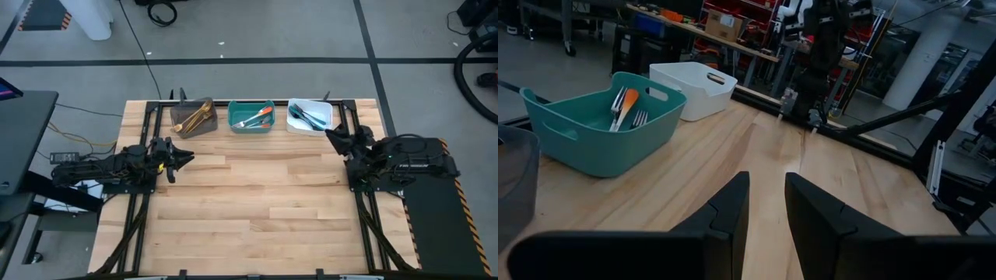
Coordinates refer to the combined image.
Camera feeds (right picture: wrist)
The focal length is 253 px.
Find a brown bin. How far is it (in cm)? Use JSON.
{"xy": [510, 194], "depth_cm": 20.7}
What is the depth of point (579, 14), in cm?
322.6
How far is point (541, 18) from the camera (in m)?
3.26
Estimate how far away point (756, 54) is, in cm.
270.7
